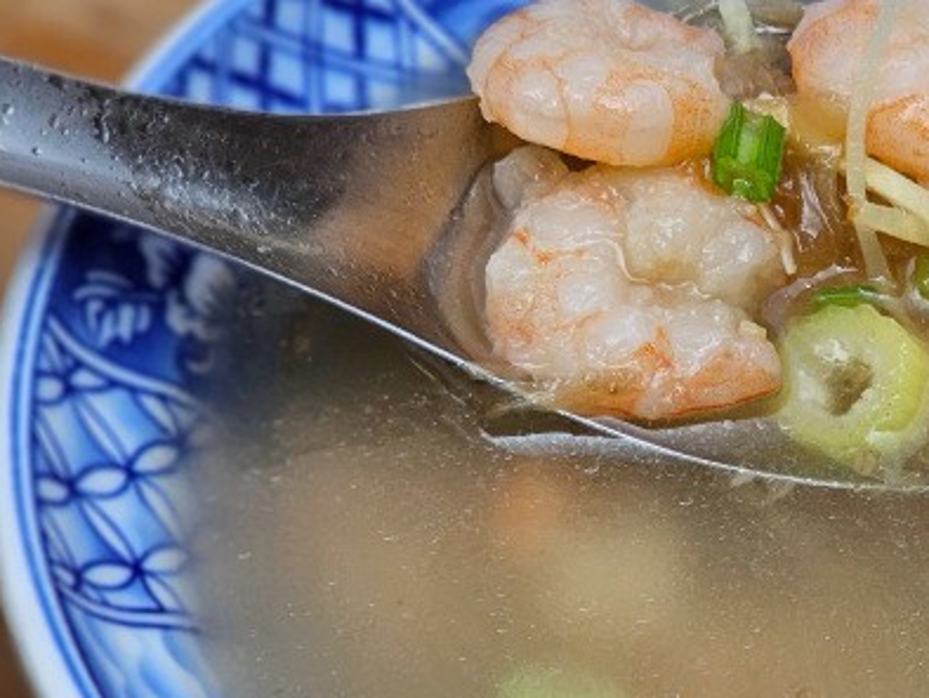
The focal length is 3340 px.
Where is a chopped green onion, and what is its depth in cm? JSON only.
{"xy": [857, 387], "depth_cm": 32.0}
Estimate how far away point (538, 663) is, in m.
0.307
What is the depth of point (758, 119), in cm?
32.1
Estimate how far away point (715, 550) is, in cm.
31.4
